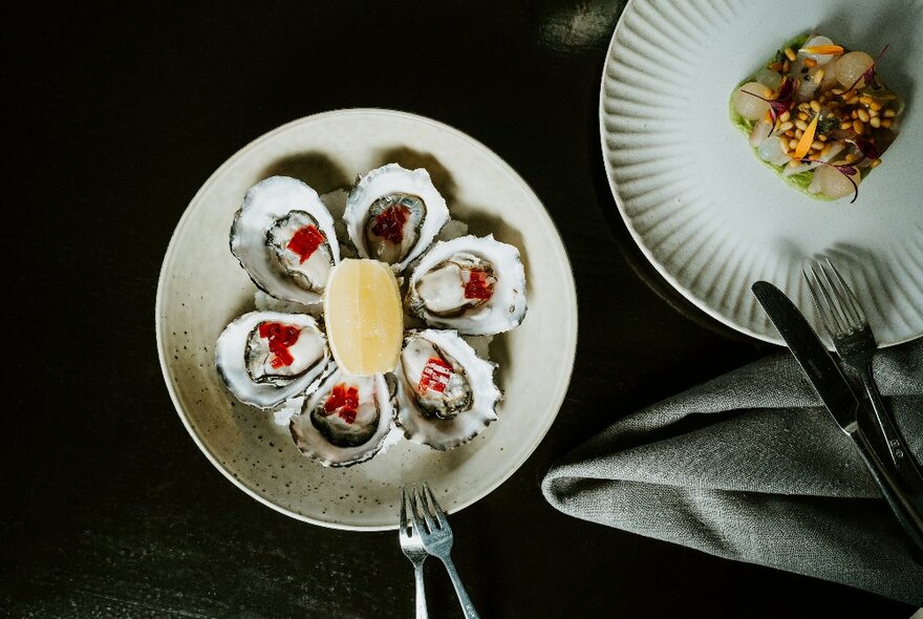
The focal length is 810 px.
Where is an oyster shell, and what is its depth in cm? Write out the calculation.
Pixel: (285, 239)
Edges: (264, 180), (308, 303)
Span in pixels = √((308 - 264)² + (303 - 180)²) = 131 px
True span ≈ 8.1 cm
Depth = focal length × true span / span in pixels = 810 × 8.1 / 131 = 50.1 cm
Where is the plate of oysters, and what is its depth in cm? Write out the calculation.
Pixel: (364, 317)
Edges: (159, 333), (575, 301)
Span in pixels = √((575 - 159)² + (333 - 301)²) = 417 px
True span ≈ 25.5 cm
Depth = focal length × true span / span in pixels = 810 × 25.5 / 417 = 49.5 cm
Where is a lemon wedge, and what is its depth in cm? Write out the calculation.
Pixel: (363, 317)
Edges: (358, 260), (369, 375)
Span in pixels = √((369 - 358)² + (375 - 260)²) = 116 px
True span ≈ 6.5 cm
Depth = focal length × true span / span in pixels = 810 × 6.5 / 116 = 45.4 cm
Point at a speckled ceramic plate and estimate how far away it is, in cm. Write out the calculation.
Pixel: (232, 293)
Edges: (172, 397), (559, 239)
Span in pixels = √((559 - 172)² + (397 - 239)²) = 418 px
True span ≈ 25.3 cm
Depth = focal length × true span / span in pixels = 810 × 25.3 / 418 = 49.0 cm
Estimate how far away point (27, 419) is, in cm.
51.7
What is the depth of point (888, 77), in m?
0.511
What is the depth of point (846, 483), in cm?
50.2
